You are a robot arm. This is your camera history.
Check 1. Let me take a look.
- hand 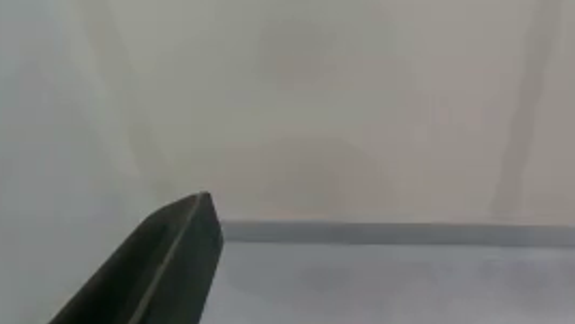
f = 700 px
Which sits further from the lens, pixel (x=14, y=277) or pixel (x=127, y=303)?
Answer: pixel (x=14, y=277)
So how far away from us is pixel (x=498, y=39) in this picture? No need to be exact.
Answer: 25 in
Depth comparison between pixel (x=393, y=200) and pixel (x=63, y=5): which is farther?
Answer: pixel (x=393, y=200)
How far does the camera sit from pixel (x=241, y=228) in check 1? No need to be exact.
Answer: 38 in
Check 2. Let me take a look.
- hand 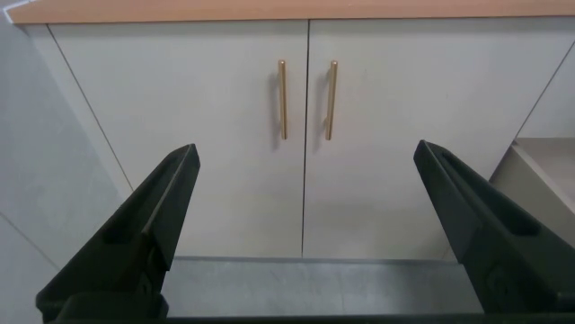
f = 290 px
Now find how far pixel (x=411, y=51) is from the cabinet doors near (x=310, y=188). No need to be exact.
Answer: 14 in
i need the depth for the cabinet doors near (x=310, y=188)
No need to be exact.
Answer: 26 in
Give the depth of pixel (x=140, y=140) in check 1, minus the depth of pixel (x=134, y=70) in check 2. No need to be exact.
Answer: 13 in
